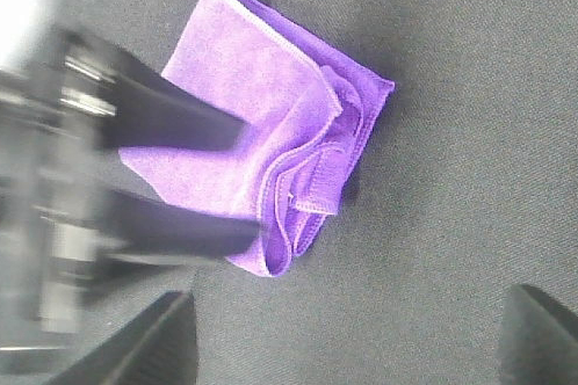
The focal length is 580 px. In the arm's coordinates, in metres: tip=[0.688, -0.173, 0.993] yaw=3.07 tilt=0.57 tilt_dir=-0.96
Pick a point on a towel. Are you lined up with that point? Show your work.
Towel: pixel (310, 102)
Where the gripper would land: (486, 258)
Gap right in the picture ≈ -0.104 m
Gap up in the picture ≈ 0.096 m
Picture right, in the arm's axes = (cos(yaw), sin(yaw)) = (cos(3.07), sin(3.07)) = (-0.997, 0.072)
Picture up, in the arm's axes = (-sin(yaw), cos(yaw)) = (-0.072, -0.997)
Move = gap right × picture right + gap up × picture up = -0.104 × (-0.997, 0.072) + 0.096 × (-0.072, -0.997) = (0.097, -0.103) m
Target = tip + move = (0.688, -0.173) + (0.097, -0.103) = (0.785, -0.276) m
Distance to move = √(0.097² + (-0.103)²) = 0.141 m
Lined up (within 0.02 m)? 0.141 ≥ 0.02, so no
